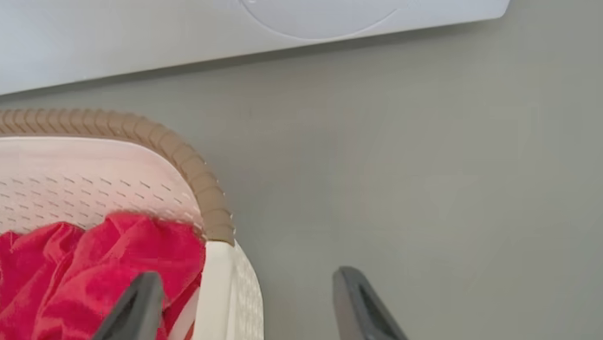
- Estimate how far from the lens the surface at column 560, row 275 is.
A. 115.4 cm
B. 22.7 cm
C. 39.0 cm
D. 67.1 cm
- B
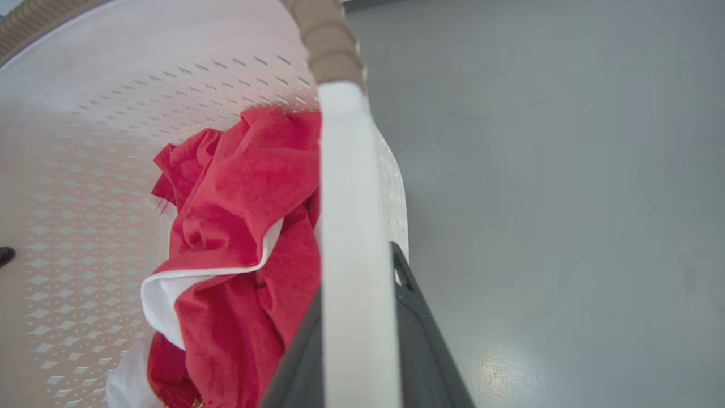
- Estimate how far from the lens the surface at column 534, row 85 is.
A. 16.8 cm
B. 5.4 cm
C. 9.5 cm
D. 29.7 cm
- A
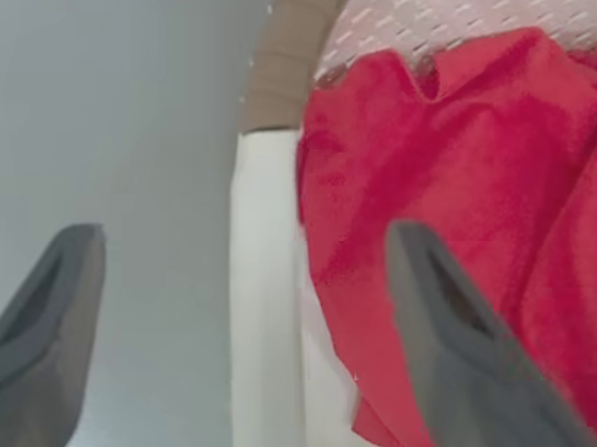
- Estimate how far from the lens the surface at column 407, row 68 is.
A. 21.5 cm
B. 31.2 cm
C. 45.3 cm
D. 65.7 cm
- A
